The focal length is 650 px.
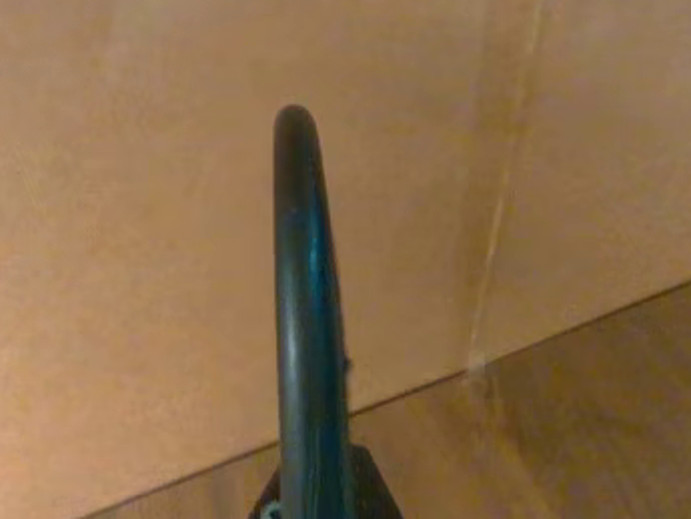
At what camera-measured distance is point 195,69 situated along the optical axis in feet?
0.829

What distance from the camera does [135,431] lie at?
42.5 centimetres

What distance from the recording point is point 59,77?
23.5cm

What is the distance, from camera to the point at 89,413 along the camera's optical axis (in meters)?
0.392

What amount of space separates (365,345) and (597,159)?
0.194 meters

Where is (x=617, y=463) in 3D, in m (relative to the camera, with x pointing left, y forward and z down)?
(-0.202, 0.485, 0.152)

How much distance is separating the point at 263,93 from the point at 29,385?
0.693 feet

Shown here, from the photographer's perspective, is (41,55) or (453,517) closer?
(41,55)

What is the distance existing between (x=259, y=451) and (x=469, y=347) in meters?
0.183

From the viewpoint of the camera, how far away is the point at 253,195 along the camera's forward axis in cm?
31.3

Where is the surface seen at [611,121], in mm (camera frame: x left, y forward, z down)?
(-158, 384, -82)

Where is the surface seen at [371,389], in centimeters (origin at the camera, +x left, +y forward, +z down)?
(-2.0, 50.1, 10.0)

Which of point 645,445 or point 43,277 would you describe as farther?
point 645,445

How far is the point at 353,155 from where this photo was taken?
31.9 cm

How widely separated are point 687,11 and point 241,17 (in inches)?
9.76

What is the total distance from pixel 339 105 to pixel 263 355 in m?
0.185

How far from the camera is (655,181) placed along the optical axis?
0.451m

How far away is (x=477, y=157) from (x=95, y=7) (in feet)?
0.693

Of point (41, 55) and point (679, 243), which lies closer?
point (41, 55)

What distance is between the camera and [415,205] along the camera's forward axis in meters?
0.365

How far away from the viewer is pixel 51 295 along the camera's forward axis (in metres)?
0.310

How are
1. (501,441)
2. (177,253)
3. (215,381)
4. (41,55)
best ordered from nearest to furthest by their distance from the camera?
(41,55) → (177,253) → (215,381) → (501,441)

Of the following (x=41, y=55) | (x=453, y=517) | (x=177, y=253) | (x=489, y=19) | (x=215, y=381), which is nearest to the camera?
(x=41, y=55)
